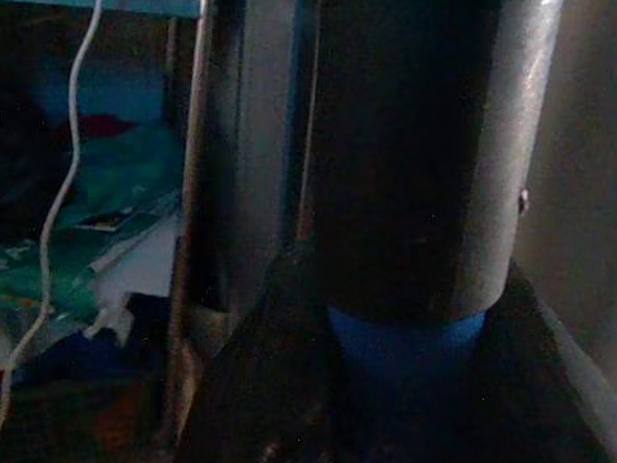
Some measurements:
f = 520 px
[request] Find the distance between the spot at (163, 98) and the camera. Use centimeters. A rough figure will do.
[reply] ~98 cm
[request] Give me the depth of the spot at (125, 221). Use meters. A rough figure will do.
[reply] ~0.77 m
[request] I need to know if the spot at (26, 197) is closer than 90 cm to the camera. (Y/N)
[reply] Y
